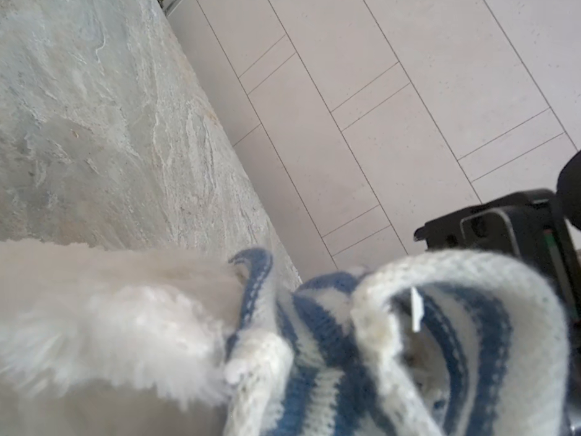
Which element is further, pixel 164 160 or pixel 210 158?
pixel 210 158

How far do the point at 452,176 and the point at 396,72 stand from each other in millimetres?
180

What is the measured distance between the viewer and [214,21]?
31.94 inches

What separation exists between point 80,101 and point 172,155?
0.147 metres

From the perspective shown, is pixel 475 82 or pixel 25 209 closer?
pixel 25 209

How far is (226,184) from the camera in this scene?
0.682 metres

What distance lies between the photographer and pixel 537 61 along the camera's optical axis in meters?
0.636

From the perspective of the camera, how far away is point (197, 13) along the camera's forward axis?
824 mm

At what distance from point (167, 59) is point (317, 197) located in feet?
1.170

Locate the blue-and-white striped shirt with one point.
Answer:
[343,402]

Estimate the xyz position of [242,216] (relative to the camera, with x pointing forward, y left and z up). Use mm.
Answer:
(678, 83, 1)

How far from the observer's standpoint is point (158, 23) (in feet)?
2.416

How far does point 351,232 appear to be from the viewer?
77.3 cm

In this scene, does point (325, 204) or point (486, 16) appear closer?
point (486, 16)

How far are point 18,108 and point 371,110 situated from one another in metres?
0.534

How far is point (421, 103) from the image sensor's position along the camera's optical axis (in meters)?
0.698

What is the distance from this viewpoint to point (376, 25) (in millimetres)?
705

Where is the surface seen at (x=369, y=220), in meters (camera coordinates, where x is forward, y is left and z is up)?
(0.758, -0.133, -0.006)
